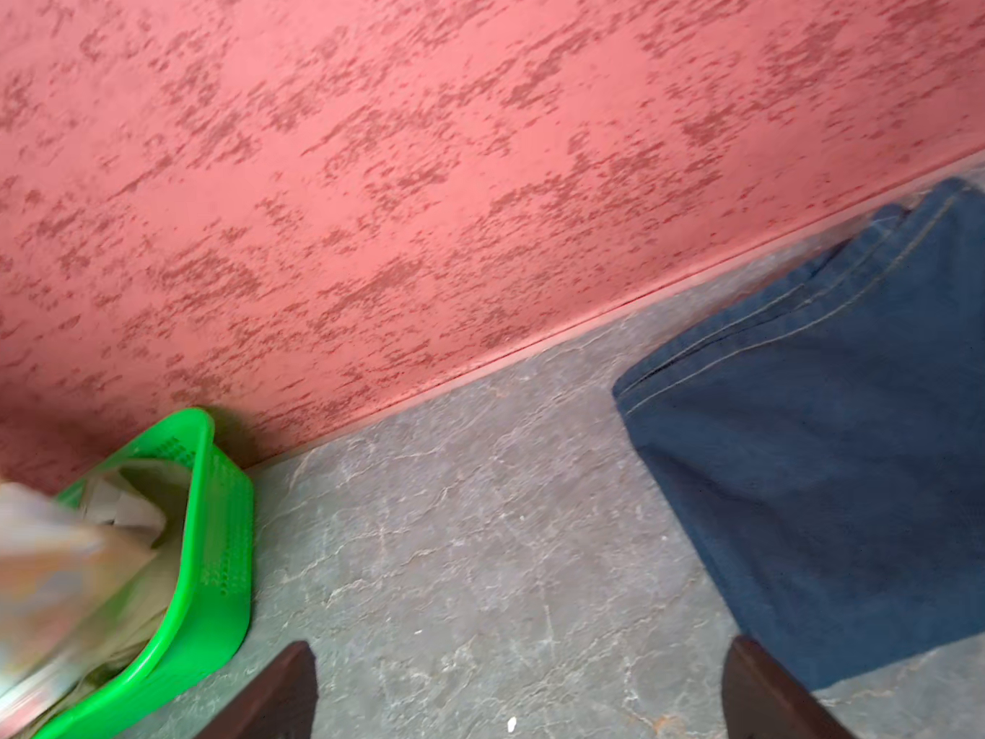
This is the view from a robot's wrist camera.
**Question:** The gripper must shift which way to line up with the denim skirt at (x=914, y=434), left or right?
**Answer:** It's right for the denim skirt at (x=914, y=434).

**Question:** How far is the denim skirt at (x=914, y=434) in front of your fingers, counting only the direction they point (metres)?
**Answer:** I'd say 0.172 metres.

